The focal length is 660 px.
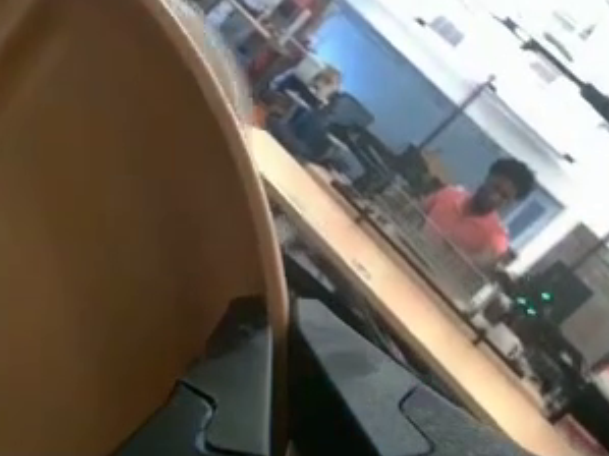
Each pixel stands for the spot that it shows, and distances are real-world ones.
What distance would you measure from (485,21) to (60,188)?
366.8 cm

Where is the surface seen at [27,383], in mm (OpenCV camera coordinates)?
(-51, 29, 117)

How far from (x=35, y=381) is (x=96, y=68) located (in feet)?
0.191

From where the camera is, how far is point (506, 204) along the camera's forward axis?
3.382 meters

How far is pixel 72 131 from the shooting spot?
11.7 cm

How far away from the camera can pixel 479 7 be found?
137.90 inches

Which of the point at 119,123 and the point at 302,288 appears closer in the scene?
the point at 119,123

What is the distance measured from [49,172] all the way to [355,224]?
2.308 metres

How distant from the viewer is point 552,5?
136.45 inches

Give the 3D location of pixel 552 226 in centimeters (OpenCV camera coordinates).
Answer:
(120.2, -0.8, 338.0)

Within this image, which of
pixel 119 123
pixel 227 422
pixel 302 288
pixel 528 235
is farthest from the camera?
pixel 528 235

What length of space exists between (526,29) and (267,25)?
1.325 meters

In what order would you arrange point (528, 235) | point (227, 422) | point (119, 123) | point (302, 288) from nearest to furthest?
point (227, 422) < point (119, 123) < point (302, 288) < point (528, 235)

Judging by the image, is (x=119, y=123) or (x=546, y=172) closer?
(x=119, y=123)

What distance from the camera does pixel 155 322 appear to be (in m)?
0.118

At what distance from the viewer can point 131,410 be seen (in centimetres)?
11.8

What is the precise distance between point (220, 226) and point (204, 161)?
12 millimetres

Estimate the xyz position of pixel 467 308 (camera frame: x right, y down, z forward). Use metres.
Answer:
(0.609, 0.303, 2.600)

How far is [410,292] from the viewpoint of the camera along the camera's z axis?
7.276 feet

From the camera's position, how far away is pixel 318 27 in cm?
343.1

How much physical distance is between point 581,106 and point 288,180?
6.604ft

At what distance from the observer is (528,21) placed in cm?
349.6
